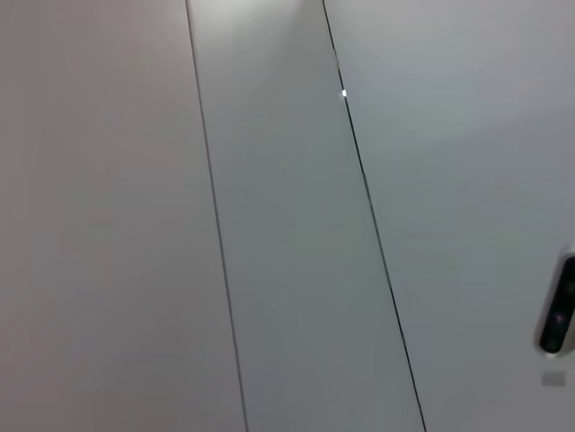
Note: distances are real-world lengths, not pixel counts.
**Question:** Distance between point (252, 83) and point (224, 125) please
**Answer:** ~11.3 cm.

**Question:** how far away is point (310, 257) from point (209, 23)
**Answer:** ~33.4 cm.

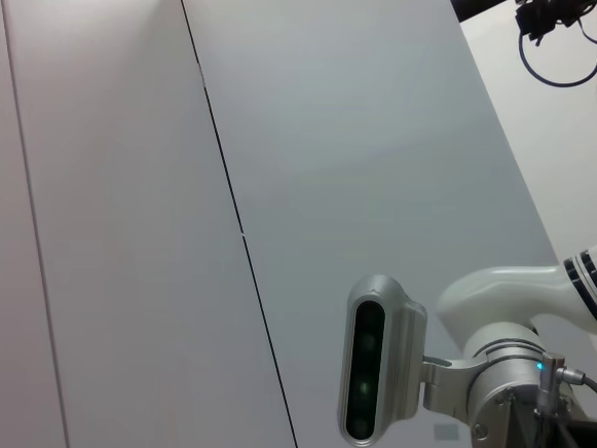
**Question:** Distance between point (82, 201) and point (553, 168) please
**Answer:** ~151.0 cm.

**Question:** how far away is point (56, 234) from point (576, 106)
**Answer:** ~161.9 cm.

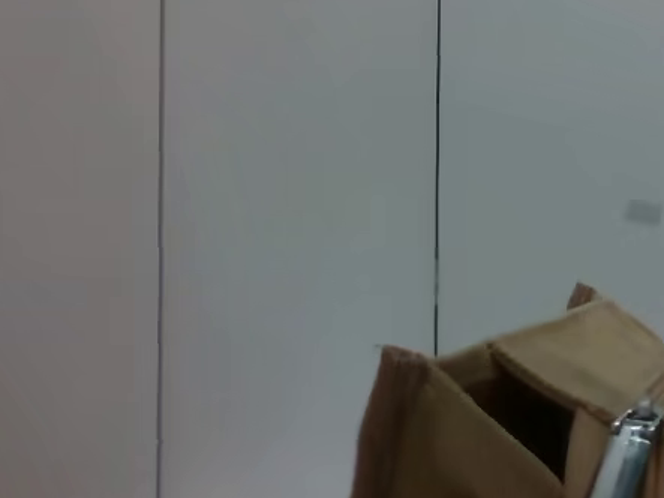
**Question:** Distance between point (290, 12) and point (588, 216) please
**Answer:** ~34.7 cm.

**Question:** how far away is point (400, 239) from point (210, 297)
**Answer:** ~26.8 cm.

